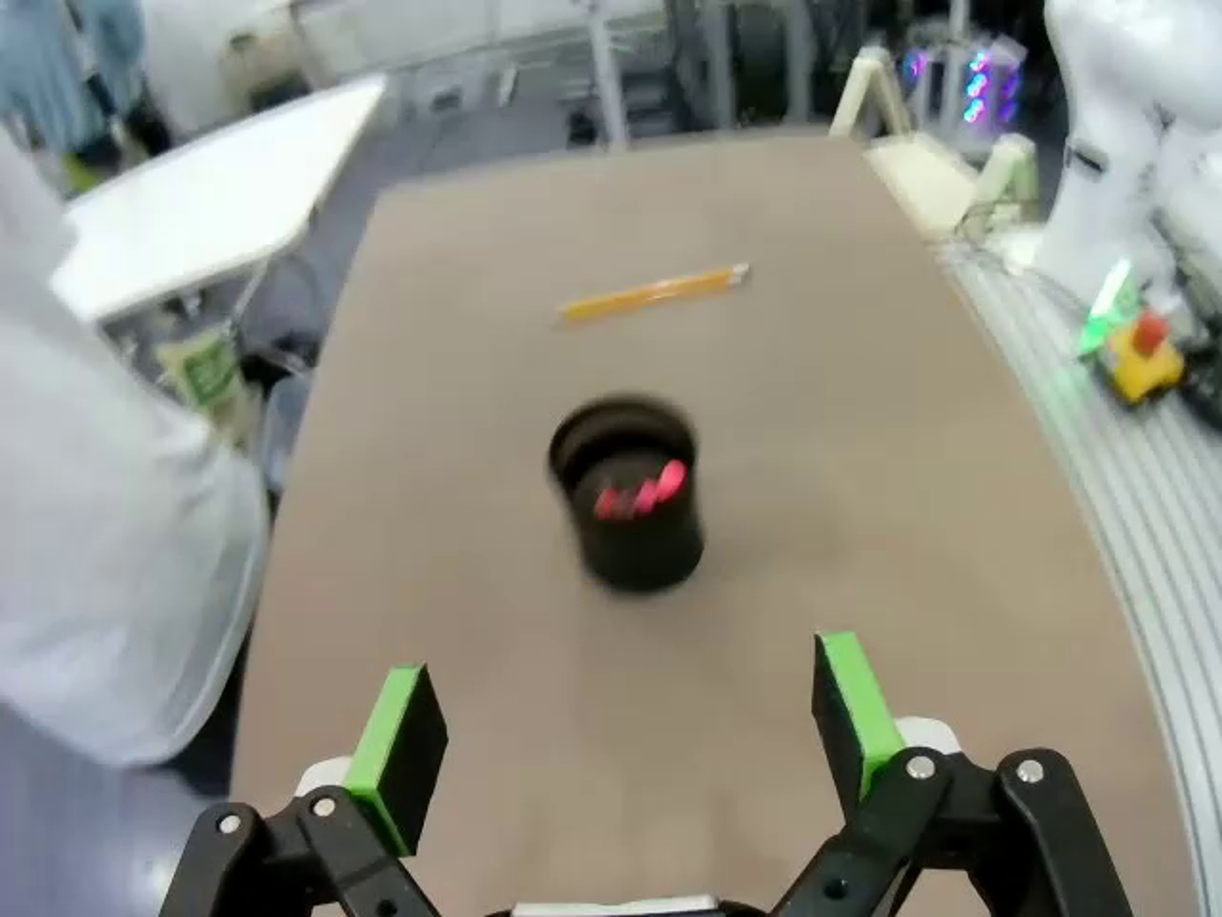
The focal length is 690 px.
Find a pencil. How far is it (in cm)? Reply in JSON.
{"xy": [653, 293], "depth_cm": 59.6}
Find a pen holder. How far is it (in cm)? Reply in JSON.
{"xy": [629, 503], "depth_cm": 34.0}
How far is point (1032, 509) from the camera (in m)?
0.422
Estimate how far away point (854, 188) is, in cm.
67.3
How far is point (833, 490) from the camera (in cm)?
45.6
